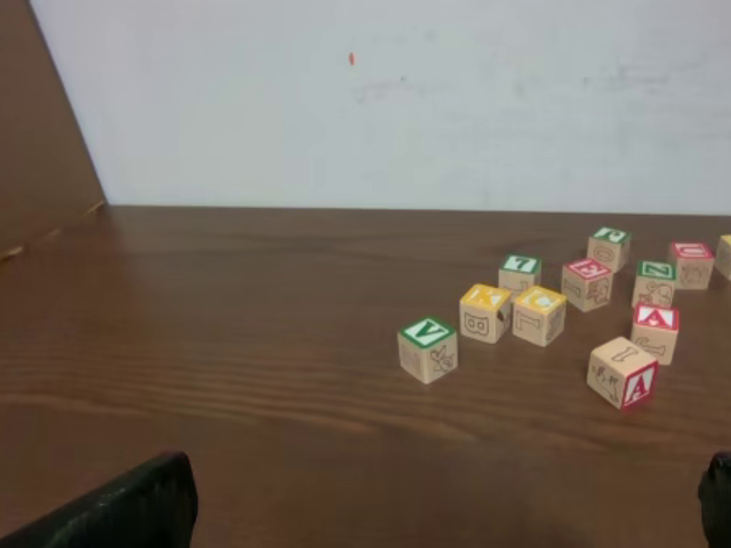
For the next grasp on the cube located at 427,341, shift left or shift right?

Left

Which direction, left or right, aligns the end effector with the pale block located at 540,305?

Right

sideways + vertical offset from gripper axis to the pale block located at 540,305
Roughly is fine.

7 cm to the right / 10 cm down

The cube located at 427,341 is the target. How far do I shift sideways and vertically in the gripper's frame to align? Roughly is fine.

1 cm to the left / 11 cm down

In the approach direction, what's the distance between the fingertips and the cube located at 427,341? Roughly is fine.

24 cm

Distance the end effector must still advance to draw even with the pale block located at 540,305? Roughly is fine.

28 cm

